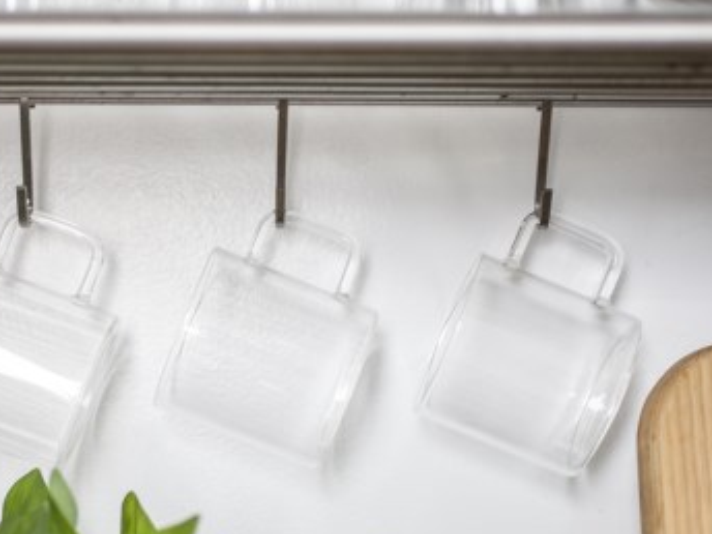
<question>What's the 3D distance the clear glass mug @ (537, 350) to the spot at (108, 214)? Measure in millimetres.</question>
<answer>223</answer>
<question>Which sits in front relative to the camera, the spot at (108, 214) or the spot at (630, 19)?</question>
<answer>spot at (630, 19)</answer>
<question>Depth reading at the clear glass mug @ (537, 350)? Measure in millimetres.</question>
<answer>973</answer>
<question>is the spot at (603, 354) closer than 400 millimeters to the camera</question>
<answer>No</answer>
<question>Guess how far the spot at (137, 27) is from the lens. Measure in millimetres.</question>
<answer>879</answer>
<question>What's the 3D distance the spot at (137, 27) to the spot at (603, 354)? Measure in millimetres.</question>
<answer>274</answer>
